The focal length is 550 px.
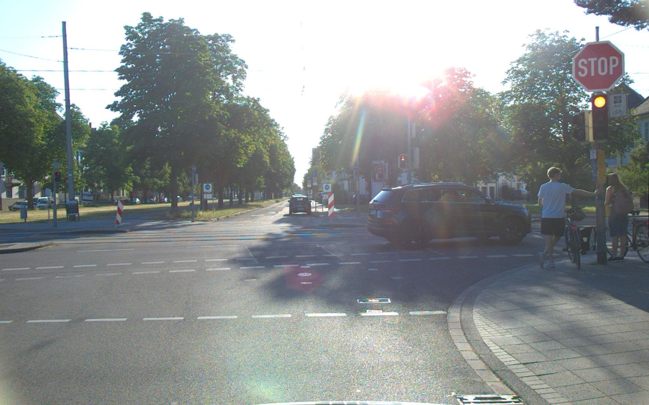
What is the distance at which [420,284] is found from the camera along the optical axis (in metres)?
9.30

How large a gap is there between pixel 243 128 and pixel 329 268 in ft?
116

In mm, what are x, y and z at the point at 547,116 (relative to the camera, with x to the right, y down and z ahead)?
(13578, -4923, 34113)

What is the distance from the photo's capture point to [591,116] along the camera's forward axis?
34492mm

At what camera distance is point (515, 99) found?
37.2m

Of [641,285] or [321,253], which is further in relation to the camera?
[321,253]

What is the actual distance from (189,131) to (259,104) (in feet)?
51.0

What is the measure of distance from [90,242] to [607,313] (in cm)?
1596

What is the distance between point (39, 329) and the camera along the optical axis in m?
6.39

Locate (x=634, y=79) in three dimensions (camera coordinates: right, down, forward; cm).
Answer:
(1871, -699, 3349)

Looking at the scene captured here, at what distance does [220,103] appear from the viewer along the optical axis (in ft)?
154

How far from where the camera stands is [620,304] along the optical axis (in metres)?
6.87

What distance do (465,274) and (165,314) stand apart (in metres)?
5.67

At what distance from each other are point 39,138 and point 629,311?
61553 millimetres

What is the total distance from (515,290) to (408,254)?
4.81 m

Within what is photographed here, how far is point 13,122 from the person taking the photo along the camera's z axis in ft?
181

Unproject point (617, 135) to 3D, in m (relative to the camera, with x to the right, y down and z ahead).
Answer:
(17.28, -3.68, 32.81)

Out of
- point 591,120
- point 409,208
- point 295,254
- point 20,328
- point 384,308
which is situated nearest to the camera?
point 20,328

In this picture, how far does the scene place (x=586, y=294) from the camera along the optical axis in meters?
7.58

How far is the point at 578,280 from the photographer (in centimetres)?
862

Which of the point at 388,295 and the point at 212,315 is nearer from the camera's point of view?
the point at 212,315

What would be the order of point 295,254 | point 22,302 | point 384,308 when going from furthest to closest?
1. point 295,254
2. point 22,302
3. point 384,308

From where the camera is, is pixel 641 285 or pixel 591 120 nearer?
pixel 641 285
